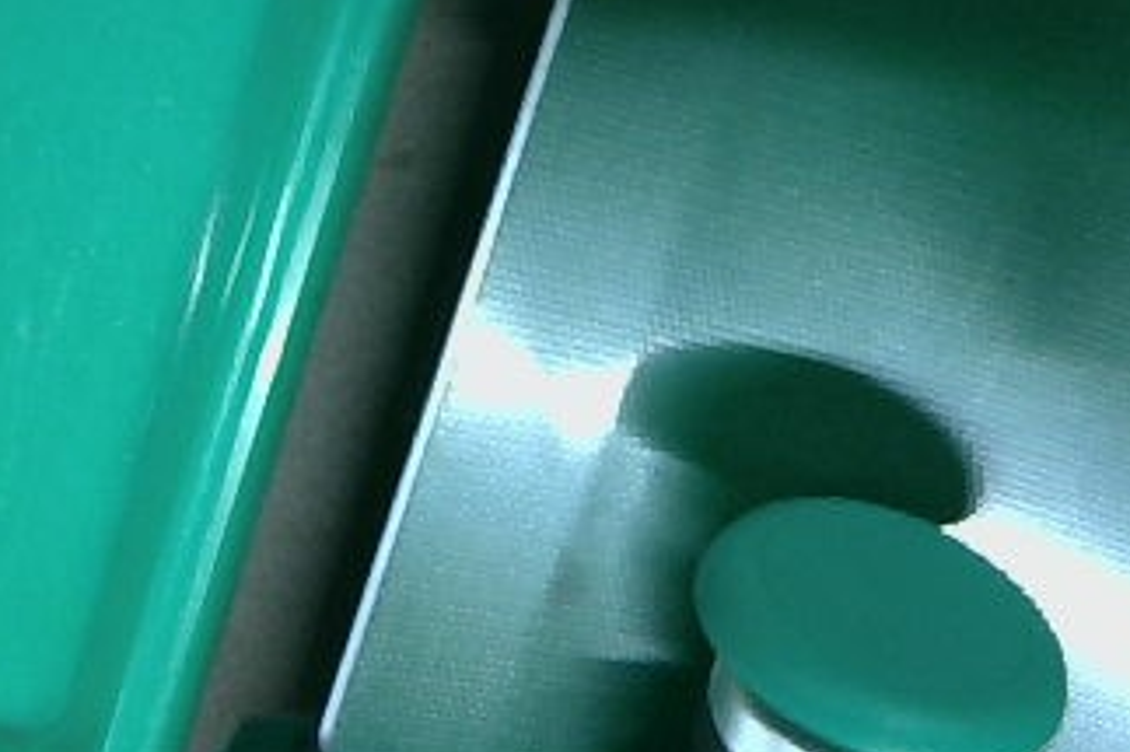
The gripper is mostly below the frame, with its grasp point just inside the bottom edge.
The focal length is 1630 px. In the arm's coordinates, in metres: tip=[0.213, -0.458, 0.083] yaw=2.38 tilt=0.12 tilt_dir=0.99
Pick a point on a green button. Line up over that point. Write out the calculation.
Green button: at (876, 624)
Spot straight below the gripper: (808, 738)
Offset right in the picture ≈ 0.008 m
Offset up in the picture ≈ 0.008 m
Picture right, in the arm's axes = (cos(yaw), sin(yaw)) = (cos(2.38), sin(2.38)) = (-0.724, 0.690)
Picture up, in the arm's axes = (-sin(yaw), cos(yaw)) = (-0.690, -0.724)
Move = offset right × picture right + offset up × picture up = 0.008 × (-0.724, 0.690) + 0.008 × (-0.690, -0.724) = (-0.011, 0.000) m
New position = tip + move = (0.213, -0.458) + (-0.011, 0.000) = (0.202, -0.458) m
Length of the move = √((-0.011)² + 0.000²) = 0.011 m
Lined up before the move (within 0.02 m)? 0.011 < 0.02, so yes
